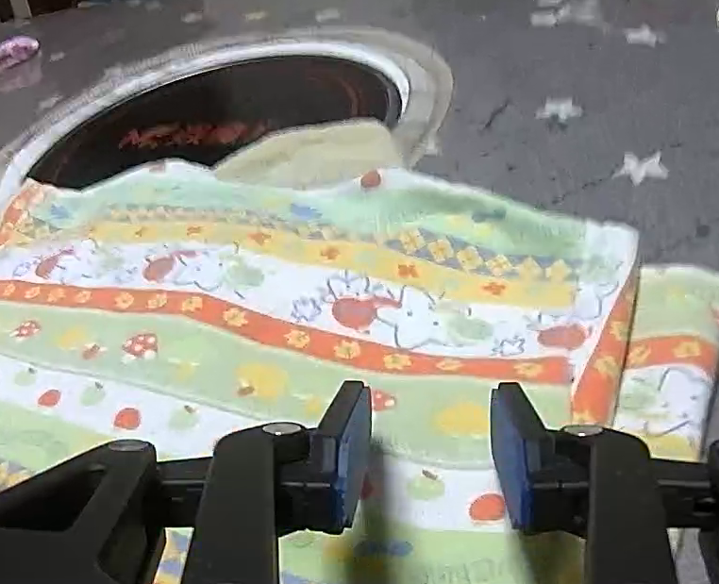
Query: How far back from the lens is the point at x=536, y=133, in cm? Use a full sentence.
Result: Along the camera's viewing axis, the point at x=536, y=133 is 33.0 cm out.
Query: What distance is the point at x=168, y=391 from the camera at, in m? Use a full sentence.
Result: The z-distance from the camera to the point at x=168, y=391 is 0.206 m.
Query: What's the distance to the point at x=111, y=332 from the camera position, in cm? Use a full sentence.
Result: The estimated depth of the point at x=111, y=332 from the camera is 23.4 cm.
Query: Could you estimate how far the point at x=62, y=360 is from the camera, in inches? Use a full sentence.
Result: Seen from the camera, the point at x=62, y=360 lies at a depth of 9.0 in.
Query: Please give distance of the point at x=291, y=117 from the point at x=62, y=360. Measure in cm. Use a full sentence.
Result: A straight line from the point at x=291, y=117 to the point at x=62, y=360 would be 22.9 cm long.
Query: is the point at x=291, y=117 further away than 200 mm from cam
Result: yep
